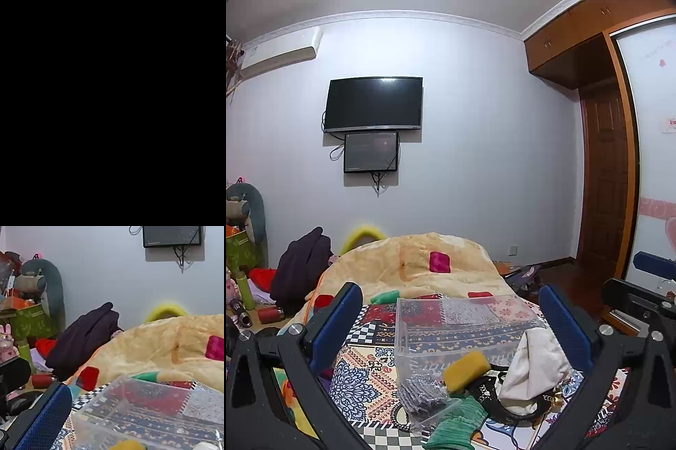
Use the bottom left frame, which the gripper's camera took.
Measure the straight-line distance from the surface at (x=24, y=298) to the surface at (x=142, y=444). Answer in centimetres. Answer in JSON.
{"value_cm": 192}
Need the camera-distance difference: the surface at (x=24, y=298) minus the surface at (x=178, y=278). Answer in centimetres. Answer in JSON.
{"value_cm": 41}
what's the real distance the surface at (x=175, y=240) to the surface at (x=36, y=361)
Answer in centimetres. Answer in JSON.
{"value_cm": 112}
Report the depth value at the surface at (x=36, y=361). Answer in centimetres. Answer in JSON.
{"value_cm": 125}
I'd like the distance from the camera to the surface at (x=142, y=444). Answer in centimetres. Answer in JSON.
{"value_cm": 29}
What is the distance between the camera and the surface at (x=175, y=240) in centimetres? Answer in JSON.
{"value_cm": 140}
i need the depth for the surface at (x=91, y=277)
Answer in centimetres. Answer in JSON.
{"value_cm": 185}
